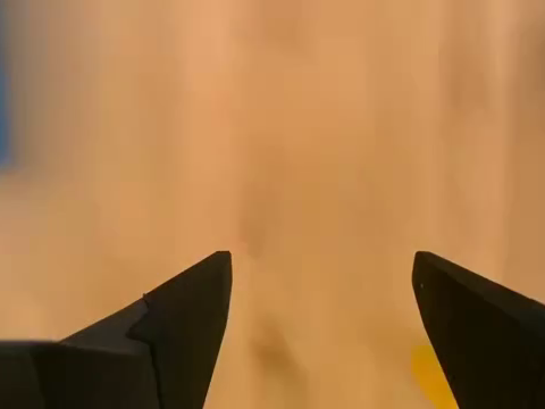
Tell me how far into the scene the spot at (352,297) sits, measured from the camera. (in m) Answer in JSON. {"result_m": 0.250}
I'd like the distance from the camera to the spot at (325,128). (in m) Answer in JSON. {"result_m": 0.239}
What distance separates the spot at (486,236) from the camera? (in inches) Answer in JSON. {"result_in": 9.7}
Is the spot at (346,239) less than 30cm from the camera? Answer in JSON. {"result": true}
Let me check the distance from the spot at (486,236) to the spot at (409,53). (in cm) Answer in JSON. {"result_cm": 13.4}
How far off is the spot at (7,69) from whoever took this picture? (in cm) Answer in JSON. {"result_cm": 23.7}
